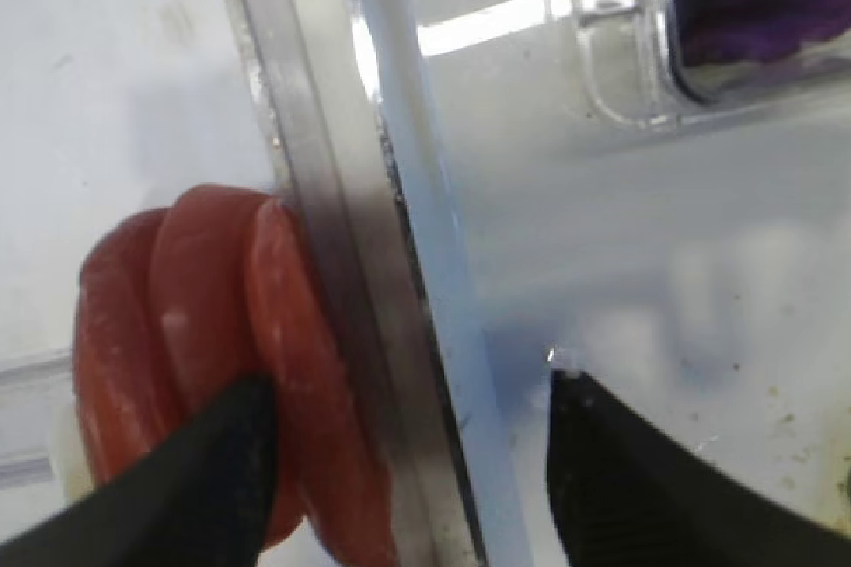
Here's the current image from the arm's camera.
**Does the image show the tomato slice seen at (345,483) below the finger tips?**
yes

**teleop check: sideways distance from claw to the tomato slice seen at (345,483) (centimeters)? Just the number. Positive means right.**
-1.3

